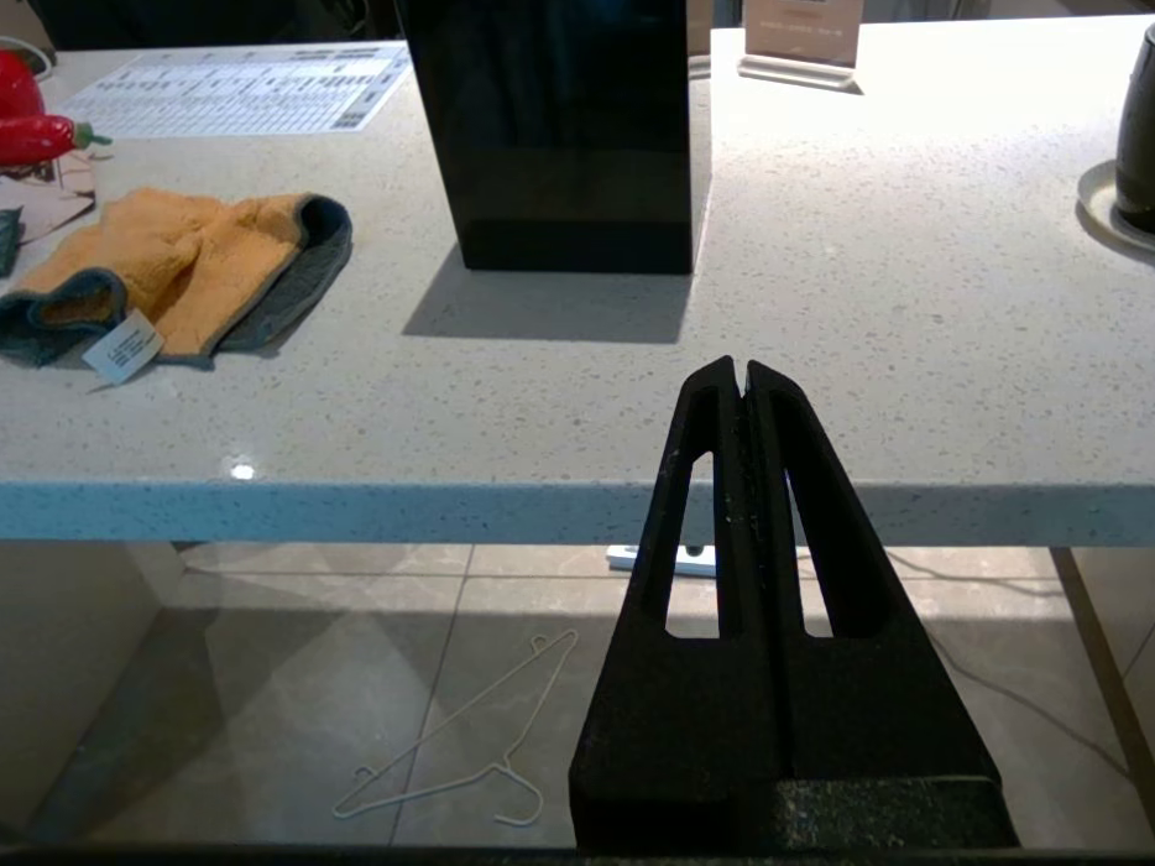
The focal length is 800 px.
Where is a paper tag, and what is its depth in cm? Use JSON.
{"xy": [123, 350], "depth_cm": 40.4}
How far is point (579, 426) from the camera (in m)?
0.369
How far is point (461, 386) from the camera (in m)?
0.394
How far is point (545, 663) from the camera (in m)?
1.316
